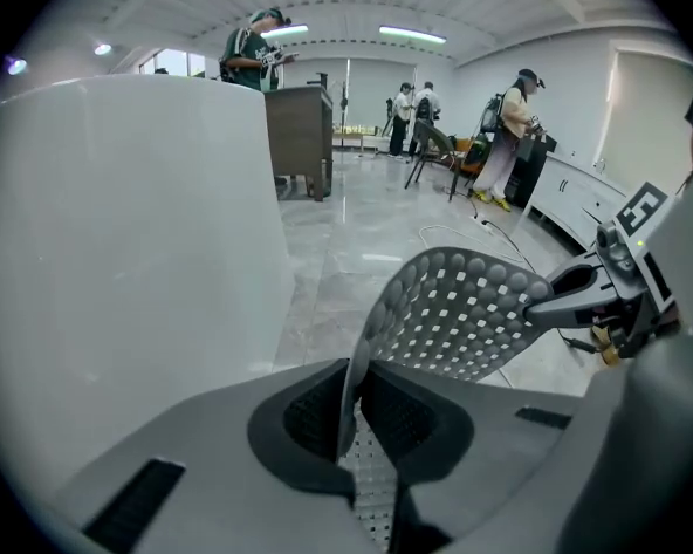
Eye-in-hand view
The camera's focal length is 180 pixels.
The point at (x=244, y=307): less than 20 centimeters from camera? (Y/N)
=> N
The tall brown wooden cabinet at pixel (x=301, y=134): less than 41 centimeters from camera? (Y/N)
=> N
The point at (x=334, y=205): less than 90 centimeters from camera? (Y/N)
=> N
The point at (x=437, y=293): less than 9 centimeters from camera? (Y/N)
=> N
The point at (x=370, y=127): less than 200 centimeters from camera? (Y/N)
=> N
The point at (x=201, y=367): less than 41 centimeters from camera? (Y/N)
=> Y
